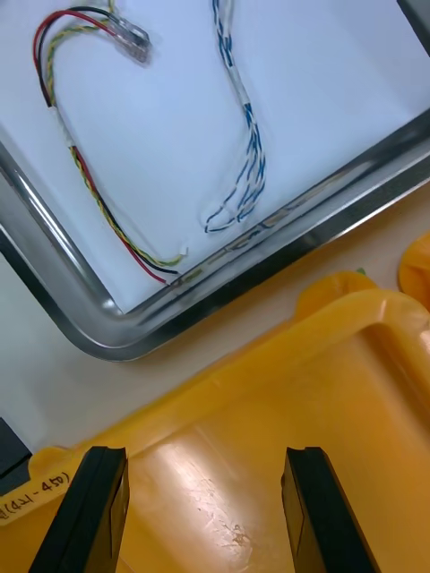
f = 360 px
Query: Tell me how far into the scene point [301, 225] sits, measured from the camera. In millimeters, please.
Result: 179
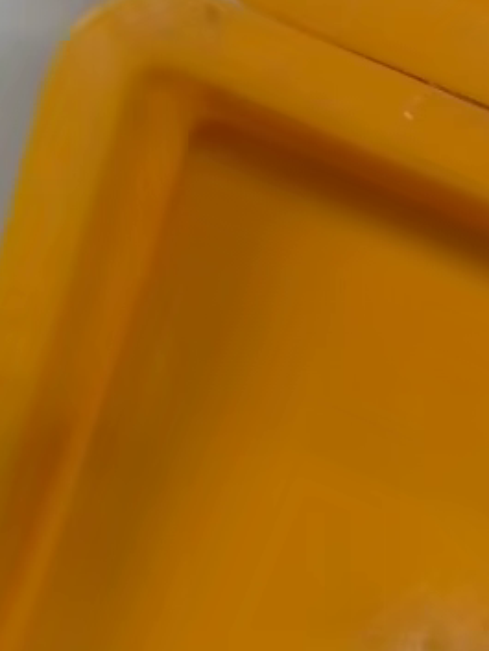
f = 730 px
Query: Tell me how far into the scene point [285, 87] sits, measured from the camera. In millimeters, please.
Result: 141
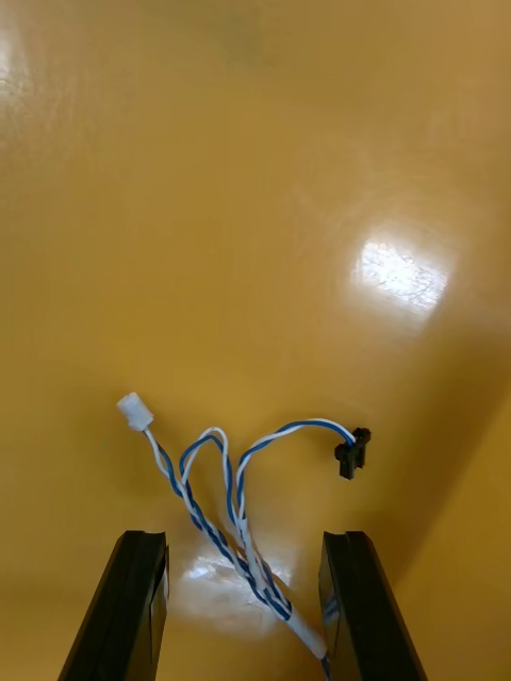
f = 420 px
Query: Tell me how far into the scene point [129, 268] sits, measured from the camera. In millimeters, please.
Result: 102
